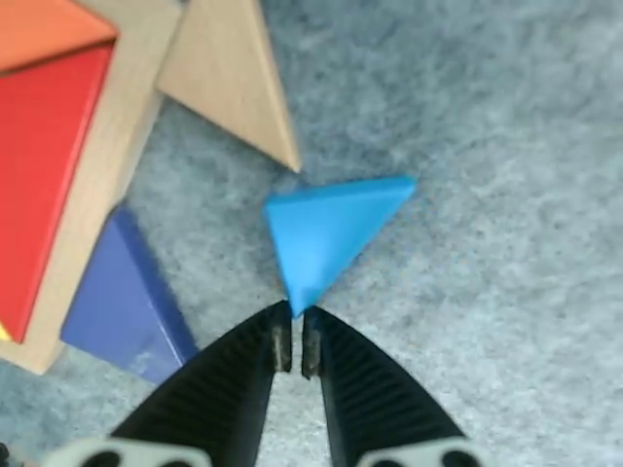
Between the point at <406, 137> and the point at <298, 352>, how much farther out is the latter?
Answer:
34 mm.
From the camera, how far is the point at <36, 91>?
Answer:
94 mm.
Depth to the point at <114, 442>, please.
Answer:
73 mm.
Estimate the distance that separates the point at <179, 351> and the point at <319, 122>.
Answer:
77 mm.
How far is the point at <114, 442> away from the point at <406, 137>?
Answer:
82 mm.
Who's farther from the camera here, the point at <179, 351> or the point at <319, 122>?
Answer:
The point at <179, 351>.
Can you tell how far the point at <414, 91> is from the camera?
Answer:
94 mm.
